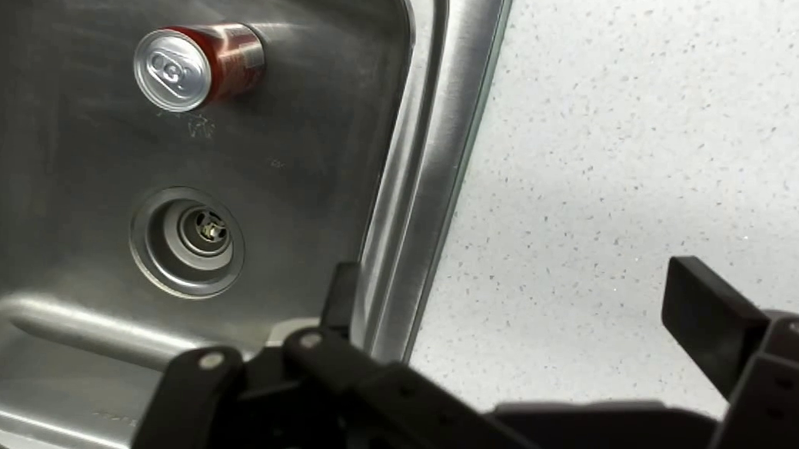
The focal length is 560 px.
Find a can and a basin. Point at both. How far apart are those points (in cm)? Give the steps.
Can: pixel (199, 64), depth ≈ 37.0 cm
Basin: pixel (59, 307), depth ≈ 54.8 cm
Gap in the image plane ≈ 27.4 cm
Depth gap = 54.8 − 37.0 = 17.8 cm
Total distance = √(gap in the image plane² + depth gap²) = √(27.4² + 17.8²) = 32.7 cm
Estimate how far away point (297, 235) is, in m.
0.515
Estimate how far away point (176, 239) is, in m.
0.537
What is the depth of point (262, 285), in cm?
53.7
